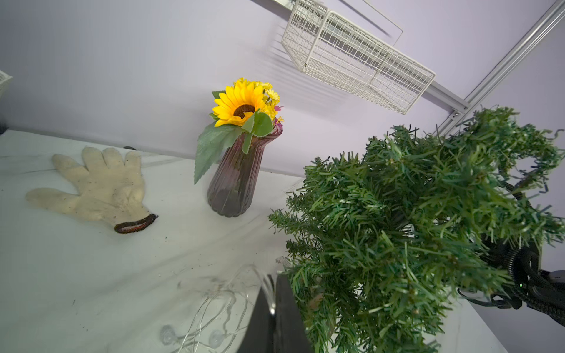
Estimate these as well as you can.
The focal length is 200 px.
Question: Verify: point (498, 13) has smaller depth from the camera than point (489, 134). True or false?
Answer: False

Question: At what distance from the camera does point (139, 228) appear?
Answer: 14 inches

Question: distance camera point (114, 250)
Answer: 12 inches

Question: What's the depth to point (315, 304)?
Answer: 8 inches

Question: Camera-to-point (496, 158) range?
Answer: 6 inches

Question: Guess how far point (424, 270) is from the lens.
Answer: 6 inches

